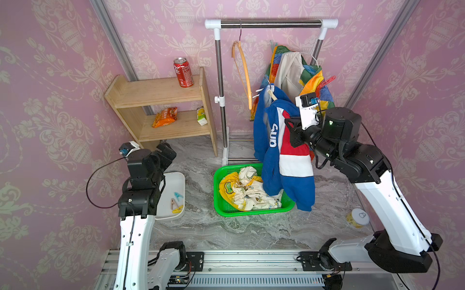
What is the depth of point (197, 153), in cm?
111.9
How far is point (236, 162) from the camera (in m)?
1.087
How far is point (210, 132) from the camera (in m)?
0.943
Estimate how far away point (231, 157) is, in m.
1.106
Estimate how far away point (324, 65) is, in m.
0.896
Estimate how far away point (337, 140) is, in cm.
40.6
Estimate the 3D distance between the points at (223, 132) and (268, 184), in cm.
38.3
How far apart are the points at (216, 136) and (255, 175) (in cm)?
44.9
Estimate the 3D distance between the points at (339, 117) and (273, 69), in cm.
55.0
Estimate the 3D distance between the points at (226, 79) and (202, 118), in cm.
24.4
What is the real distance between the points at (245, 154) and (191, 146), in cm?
35.5
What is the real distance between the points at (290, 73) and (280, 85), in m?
0.066
